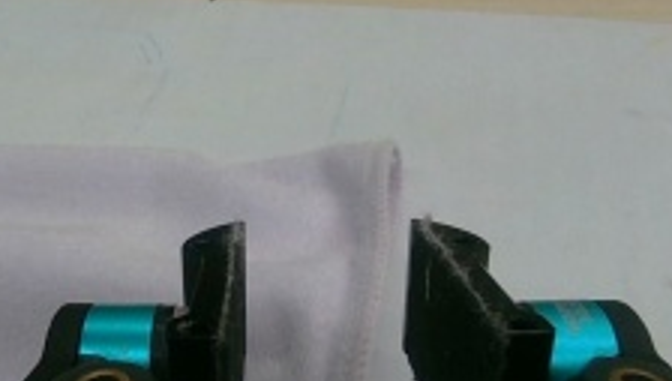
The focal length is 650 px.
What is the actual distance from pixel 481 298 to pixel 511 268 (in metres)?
0.106

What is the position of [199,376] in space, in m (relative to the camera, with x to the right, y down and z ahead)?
(-0.016, 0.021, 0.072)

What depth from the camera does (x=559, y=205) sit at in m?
0.194

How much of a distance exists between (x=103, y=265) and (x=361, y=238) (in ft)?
0.242

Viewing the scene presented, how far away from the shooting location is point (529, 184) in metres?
0.200

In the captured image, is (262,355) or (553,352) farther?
(262,355)

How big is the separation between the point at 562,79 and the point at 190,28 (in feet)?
0.463

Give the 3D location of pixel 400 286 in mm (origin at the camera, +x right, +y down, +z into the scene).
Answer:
(17, 26, 177)

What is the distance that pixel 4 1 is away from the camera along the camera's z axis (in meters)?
0.297

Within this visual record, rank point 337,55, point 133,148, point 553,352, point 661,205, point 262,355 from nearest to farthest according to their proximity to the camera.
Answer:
point 553,352 < point 262,355 < point 661,205 < point 133,148 < point 337,55

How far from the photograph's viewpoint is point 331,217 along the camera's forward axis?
181 millimetres

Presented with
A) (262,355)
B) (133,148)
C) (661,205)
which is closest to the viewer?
(262,355)

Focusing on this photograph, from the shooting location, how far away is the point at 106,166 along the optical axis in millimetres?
208

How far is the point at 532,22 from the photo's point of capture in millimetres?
251

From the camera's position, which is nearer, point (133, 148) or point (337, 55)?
point (133, 148)

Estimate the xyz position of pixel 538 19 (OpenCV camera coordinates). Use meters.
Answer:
(0.072, -0.061, 0.252)

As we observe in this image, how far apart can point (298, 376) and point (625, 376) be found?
0.328 ft

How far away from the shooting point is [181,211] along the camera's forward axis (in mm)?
191

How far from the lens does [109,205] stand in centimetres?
20.1

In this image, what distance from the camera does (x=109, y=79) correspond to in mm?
249

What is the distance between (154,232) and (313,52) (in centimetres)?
9.9

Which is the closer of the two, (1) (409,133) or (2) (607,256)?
(2) (607,256)

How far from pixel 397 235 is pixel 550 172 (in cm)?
5.1
